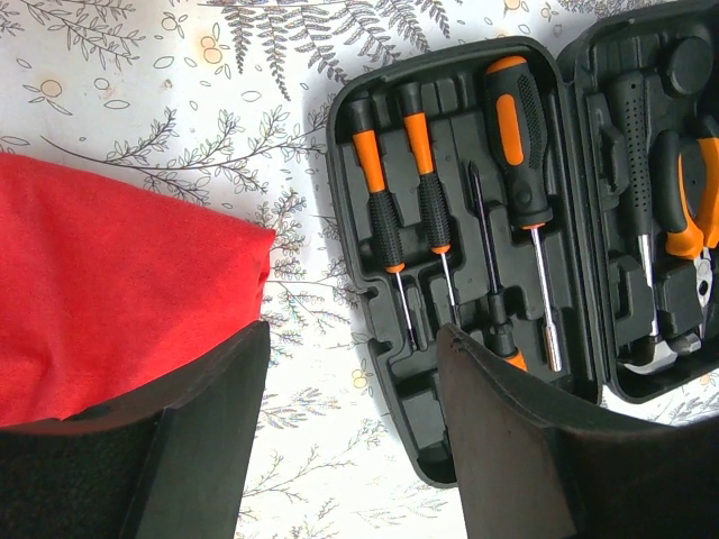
How far forward until the jaws are level with the tool case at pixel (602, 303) (millimeters)? -> 86
which closer to fingertip, the large screwdriver at pixel (515, 115) or the slim screwdriver at pixel (433, 202) -> slim screwdriver
What side-to-side motion aligns the claw with the tool case (millimeters)? -> 161 right
